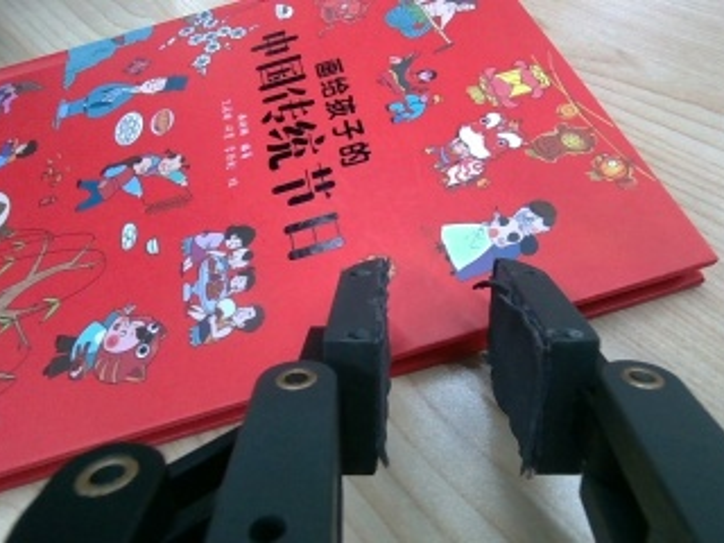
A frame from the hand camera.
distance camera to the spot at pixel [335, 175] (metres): 0.143
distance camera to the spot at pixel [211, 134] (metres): 0.164
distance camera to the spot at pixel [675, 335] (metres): 0.110
